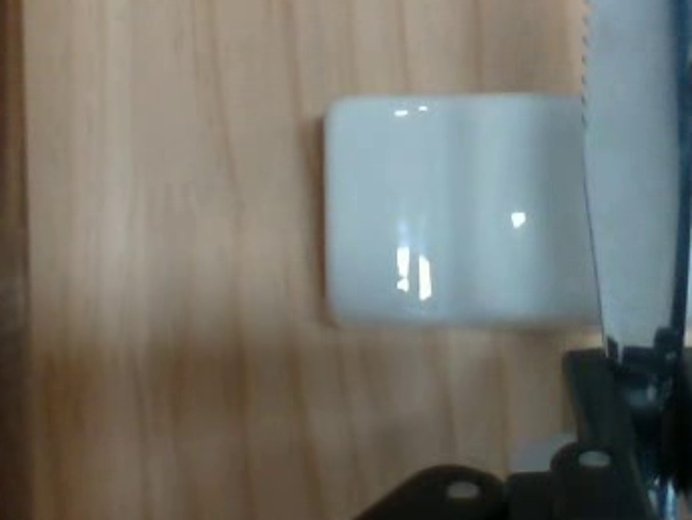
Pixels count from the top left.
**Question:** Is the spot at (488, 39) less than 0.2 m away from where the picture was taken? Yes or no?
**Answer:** No

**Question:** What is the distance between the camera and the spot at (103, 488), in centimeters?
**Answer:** About 24.7 cm

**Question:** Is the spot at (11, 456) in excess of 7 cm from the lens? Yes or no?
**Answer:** Yes

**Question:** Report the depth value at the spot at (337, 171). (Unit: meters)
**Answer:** About 0.230 m

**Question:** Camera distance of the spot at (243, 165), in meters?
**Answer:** About 0.251 m

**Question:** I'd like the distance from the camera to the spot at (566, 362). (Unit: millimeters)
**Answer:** About 191 mm

